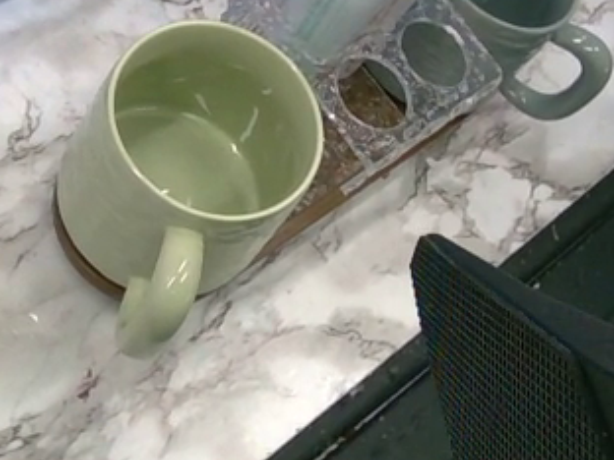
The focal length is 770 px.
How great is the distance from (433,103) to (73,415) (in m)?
0.218

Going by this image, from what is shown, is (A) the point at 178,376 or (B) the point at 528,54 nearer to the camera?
(A) the point at 178,376

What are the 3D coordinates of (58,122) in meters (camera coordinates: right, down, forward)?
(-0.132, -0.056, 0.394)

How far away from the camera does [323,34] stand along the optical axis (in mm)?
335

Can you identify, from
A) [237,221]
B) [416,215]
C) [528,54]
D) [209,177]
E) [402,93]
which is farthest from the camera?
[416,215]

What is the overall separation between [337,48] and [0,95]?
0.590ft

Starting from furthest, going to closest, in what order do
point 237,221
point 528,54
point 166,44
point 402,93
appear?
point 528,54 > point 402,93 > point 166,44 > point 237,221

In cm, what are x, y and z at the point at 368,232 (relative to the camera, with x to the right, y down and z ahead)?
(3.4, 0.1, 45.0)

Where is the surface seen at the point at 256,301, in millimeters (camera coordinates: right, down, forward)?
(-27, 37, 407)

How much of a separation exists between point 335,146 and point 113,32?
16.8 cm

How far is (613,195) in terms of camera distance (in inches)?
21.35

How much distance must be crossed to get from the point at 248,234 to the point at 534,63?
0.333 meters

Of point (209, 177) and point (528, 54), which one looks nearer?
point (209, 177)

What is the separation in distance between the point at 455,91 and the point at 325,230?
0.372 feet

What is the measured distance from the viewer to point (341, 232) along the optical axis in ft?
1.451

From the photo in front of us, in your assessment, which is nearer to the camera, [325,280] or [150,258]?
[150,258]

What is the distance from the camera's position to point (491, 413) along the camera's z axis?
0.385ft

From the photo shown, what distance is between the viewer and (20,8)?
40.6 centimetres

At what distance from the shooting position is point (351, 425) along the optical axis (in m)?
0.408

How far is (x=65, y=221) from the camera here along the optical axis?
33.7 cm

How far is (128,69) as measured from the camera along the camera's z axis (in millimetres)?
304

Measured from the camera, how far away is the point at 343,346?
0.419 meters

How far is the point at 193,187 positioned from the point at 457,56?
0.144 m
